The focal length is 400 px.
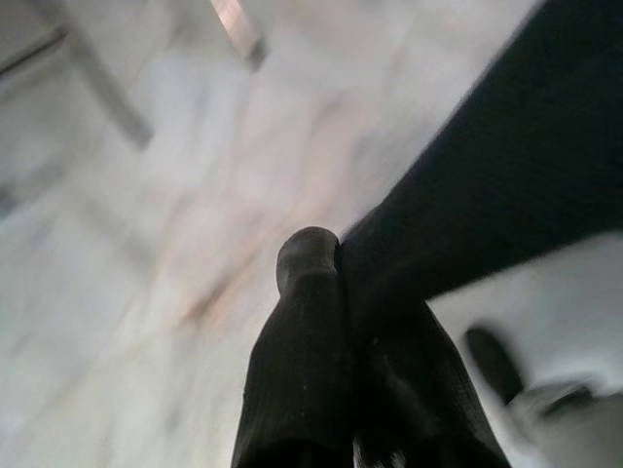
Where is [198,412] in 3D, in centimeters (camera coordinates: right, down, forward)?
(-22.7, 35.0, 76.6)

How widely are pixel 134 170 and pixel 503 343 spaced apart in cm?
78.8

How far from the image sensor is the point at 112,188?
0.86 meters

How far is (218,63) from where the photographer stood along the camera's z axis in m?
0.83

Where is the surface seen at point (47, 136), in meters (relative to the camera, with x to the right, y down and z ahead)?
(-0.631, -0.224, 0.929)

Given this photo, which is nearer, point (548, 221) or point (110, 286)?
point (548, 221)

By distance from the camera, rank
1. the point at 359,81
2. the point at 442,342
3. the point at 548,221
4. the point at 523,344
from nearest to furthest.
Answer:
1. the point at 442,342
2. the point at 548,221
3. the point at 523,344
4. the point at 359,81

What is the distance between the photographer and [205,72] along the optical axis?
0.84 m

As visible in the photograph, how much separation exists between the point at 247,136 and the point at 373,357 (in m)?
0.79

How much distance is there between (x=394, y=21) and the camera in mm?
775

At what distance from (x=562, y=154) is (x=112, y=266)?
2.957ft

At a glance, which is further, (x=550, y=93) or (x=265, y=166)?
(x=265, y=166)

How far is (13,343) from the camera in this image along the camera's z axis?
2.933 ft

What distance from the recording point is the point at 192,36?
854mm

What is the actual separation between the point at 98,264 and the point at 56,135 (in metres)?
0.33

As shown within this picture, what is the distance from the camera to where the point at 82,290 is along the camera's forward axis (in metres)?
0.86

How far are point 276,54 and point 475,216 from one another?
80.8cm

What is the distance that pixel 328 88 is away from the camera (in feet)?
2.58

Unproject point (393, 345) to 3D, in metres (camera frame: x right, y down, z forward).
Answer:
(0.013, 0.018, 0.064)

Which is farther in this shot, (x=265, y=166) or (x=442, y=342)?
(x=265, y=166)

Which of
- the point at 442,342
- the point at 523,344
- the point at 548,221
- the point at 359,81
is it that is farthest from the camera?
the point at 359,81

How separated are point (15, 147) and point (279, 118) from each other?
67.6 centimetres

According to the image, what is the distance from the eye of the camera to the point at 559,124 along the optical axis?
9.7cm
